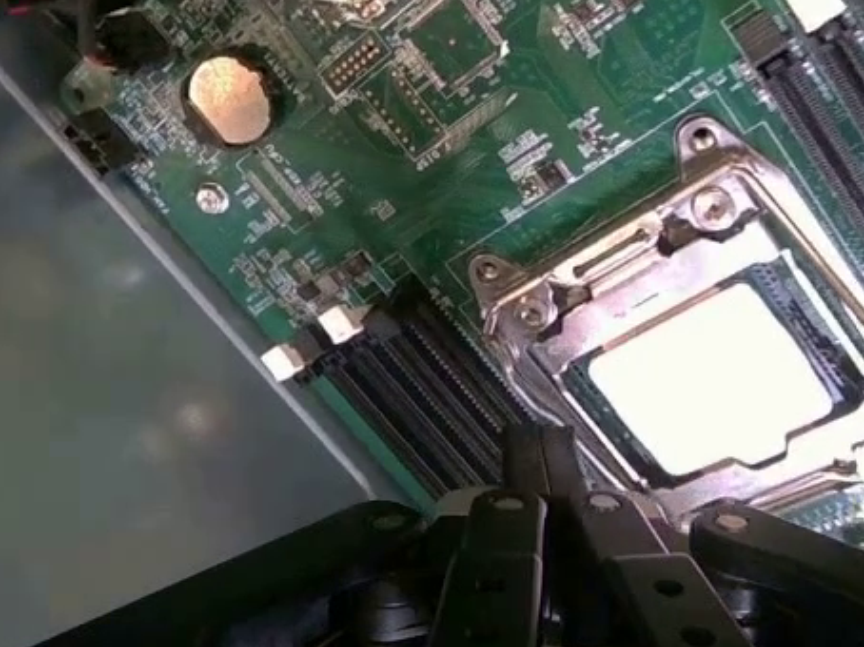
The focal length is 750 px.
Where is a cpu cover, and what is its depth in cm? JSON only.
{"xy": [619, 271], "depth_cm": 16.1}
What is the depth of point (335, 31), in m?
0.159
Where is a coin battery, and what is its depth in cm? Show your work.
Pixel: (231, 101)
Opposite edges: (198, 65), (266, 132)
Span in pixels = sqrt((266 - 198)^2 + (132 - 65)^2) = 95 px
Real span: about 2.1 cm
Distance = focal length * real span / span in pixels = 750 * 2.1 / 95 = 16.6 cm
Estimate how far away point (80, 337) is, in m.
0.158
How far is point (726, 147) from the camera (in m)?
0.150
